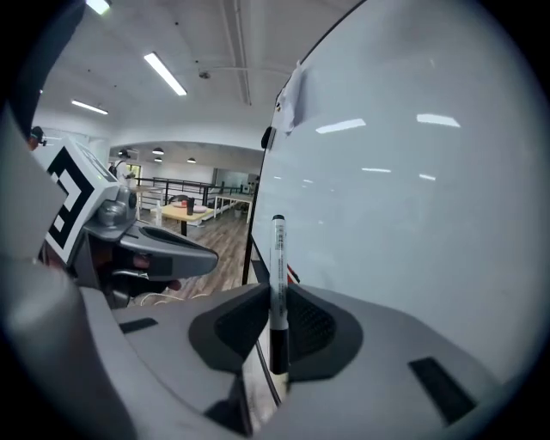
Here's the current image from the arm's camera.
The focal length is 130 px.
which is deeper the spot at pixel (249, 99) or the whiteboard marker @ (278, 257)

the spot at pixel (249, 99)

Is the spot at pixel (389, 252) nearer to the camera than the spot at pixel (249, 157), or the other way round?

the spot at pixel (389, 252)

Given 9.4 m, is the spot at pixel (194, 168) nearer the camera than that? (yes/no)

yes

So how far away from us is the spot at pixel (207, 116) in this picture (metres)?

roughly 2.55 m

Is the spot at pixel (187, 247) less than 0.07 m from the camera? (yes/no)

no

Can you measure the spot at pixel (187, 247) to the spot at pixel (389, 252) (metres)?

roughly 0.21 m

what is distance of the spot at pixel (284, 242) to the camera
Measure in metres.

roughly 0.12 m

